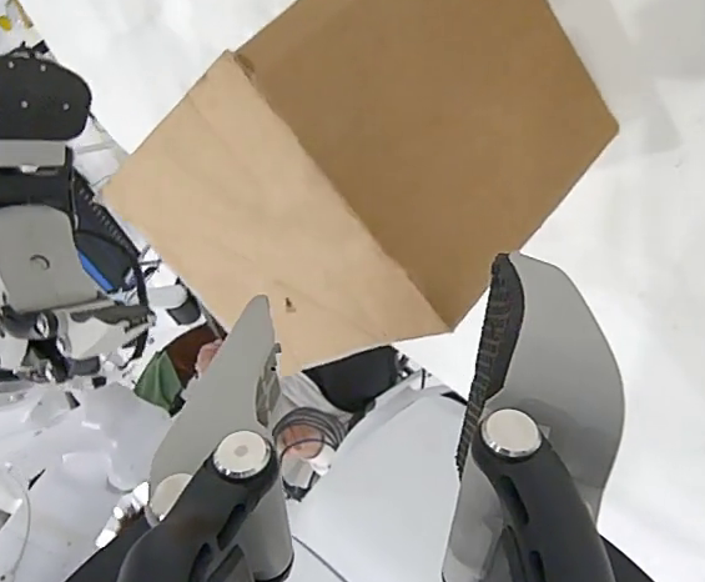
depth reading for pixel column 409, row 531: 50.5 cm.
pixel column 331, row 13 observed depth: 12.4 cm.
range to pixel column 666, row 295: 19.4 cm.
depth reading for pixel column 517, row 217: 14.7 cm.
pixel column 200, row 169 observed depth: 14.9 cm.
